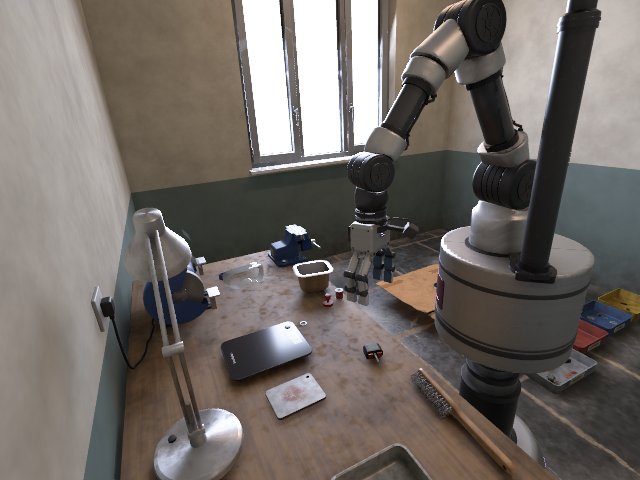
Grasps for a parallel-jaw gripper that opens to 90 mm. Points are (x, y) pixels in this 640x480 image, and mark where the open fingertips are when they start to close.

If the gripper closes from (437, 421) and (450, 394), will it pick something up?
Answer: Yes

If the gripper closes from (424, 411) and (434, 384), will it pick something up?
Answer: No

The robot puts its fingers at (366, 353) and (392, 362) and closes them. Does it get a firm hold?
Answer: No

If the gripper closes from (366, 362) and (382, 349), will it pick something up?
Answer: Yes

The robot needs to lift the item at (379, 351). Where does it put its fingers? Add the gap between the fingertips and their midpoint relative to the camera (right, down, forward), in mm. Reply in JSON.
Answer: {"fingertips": [[361, 347], [385, 359]], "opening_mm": 76, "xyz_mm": [142, 301, 905]}

